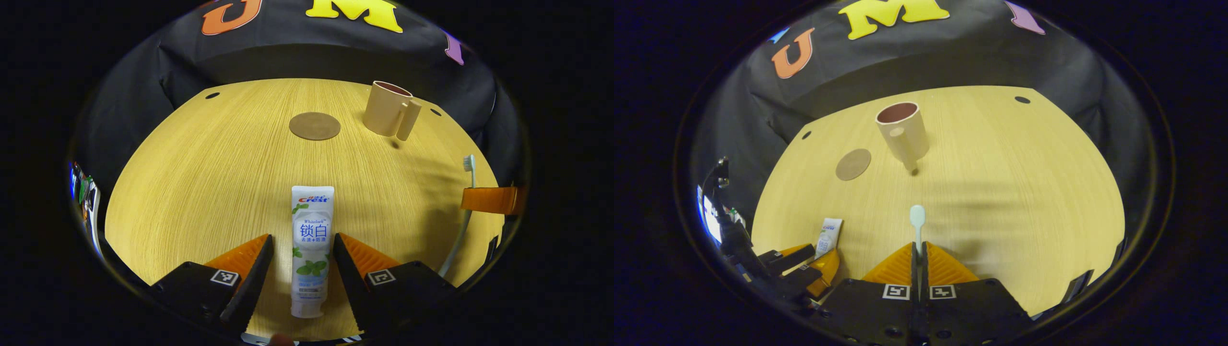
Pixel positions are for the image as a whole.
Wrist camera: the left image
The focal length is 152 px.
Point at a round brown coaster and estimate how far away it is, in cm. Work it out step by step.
Location: (314, 126)
Endpoints: (288, 126), (341, 126)
Apparent size = 341 − 288 = 53 px
Real size ≈ 8.9 cm
Distance from the camera = focal length × real size ÷ apparent size = 152 × 8.9 ÷ 53 = 25.5 cm
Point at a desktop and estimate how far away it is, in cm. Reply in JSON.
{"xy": [215, 168], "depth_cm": 18.3}
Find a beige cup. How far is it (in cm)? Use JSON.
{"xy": [389, 114], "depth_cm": 20.4}
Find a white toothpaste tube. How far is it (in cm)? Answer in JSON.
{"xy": [309, 245], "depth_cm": 11.3}
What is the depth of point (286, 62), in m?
0.402
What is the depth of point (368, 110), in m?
0.233
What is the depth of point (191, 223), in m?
0.131
